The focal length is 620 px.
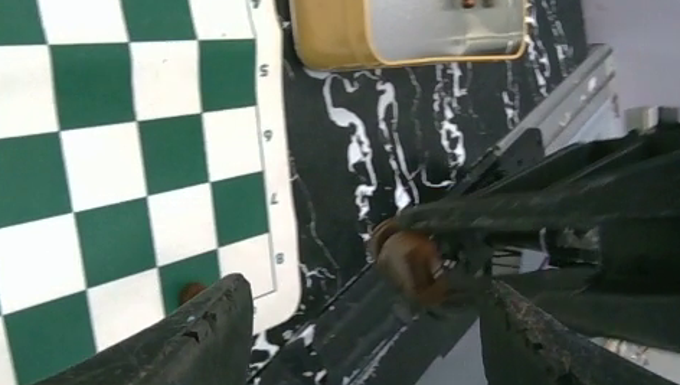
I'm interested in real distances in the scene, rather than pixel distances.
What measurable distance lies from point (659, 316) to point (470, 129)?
384mm

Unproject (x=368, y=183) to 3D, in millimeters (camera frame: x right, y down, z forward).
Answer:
(20, -6, 433)

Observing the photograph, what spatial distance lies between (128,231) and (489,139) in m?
0.338

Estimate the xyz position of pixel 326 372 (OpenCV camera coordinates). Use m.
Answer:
(-0.009, 0.123, 0.423)

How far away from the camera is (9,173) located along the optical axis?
0.267 meters

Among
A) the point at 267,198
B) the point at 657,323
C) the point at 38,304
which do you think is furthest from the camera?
the point at 267,198

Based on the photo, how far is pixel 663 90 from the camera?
2.250ft

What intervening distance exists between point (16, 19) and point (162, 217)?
10.9 cm

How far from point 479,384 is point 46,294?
1.362 ft

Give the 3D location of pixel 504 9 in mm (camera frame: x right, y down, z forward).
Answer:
(125, -138, 469)

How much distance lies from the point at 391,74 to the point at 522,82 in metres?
0.193

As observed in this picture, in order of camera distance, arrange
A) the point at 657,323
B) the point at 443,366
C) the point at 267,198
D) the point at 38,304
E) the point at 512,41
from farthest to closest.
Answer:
the point at 443,366 → the point at 512,41 → the point at 267,198 → the point at 38,304 → the point at 657,323

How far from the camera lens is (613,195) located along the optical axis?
15.1cm

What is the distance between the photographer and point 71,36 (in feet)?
0.918

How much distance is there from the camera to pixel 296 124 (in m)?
0.380

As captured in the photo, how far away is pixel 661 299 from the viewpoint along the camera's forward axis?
148 mm

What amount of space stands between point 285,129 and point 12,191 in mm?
155

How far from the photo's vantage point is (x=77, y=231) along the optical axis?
0.290 metres

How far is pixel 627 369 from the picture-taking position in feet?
0.281

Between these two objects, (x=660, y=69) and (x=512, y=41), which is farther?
(x=660, y=69)

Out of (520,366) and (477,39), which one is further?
(477,39)

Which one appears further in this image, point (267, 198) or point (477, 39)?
point (477, 39)

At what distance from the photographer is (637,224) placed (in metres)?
0.169
